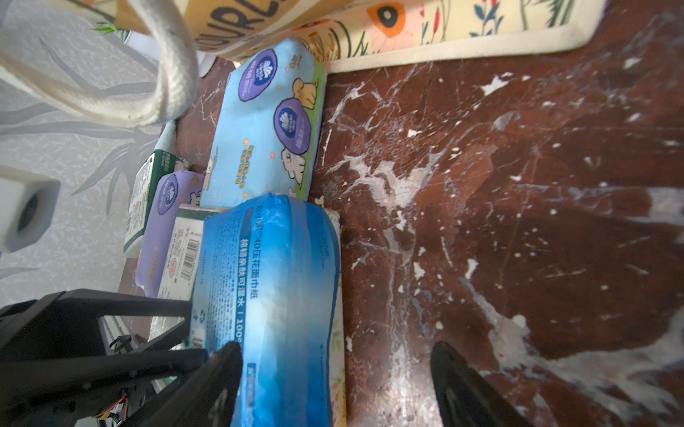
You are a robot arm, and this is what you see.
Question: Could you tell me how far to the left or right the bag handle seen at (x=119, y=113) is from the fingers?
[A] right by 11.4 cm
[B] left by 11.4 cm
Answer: B

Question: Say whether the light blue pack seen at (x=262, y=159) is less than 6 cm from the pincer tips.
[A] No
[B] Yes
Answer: A

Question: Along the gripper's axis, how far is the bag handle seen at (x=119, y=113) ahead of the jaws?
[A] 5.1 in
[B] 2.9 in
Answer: B

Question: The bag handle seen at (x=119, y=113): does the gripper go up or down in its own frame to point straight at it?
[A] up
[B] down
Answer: A

